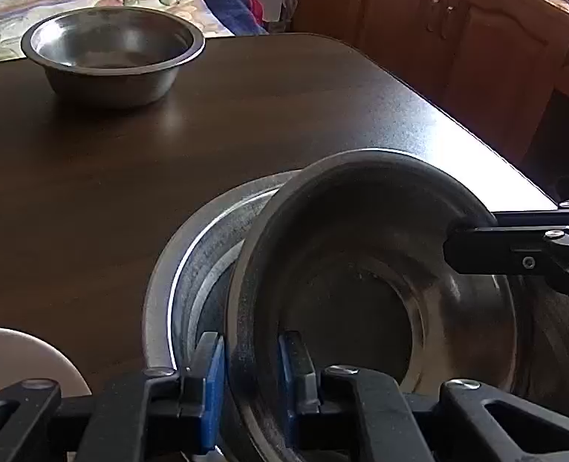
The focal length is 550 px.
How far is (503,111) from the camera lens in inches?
51.89

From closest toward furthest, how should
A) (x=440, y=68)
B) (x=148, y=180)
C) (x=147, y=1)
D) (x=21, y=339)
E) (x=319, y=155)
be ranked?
(x=21, y=339) → (x=148, y=180) → (x=319, y=155) → (x=147, y=1) → (x=440, y=68)

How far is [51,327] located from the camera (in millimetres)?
219

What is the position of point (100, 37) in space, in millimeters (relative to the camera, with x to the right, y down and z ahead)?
(-142, -151, 399)

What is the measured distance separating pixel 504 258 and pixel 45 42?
34.1 cm

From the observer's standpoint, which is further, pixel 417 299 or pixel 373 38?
pixel 373 38

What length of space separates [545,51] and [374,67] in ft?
2.923

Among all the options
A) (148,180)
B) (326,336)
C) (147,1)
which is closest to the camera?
(326,336)

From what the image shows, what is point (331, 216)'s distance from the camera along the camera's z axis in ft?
0.651

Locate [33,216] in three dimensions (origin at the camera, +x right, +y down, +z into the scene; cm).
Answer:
(-13.0, -0.7, 26.9)

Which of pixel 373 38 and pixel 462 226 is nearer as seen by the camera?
pixel 462 226

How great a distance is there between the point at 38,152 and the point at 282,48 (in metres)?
0.268

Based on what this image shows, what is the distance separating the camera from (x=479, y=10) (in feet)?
4.224

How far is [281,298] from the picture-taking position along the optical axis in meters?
0.187

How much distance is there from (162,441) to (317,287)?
4.35 inches

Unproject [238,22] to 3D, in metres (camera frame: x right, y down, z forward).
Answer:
(-0.105, -0.492, 1.252)

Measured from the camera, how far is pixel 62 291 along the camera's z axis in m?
0.235

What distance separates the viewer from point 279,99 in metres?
0.414

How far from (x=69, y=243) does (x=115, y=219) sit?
0.029 m

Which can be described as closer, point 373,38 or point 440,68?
point 440,68

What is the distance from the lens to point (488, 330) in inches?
7.90

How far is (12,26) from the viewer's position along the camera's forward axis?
1073mm
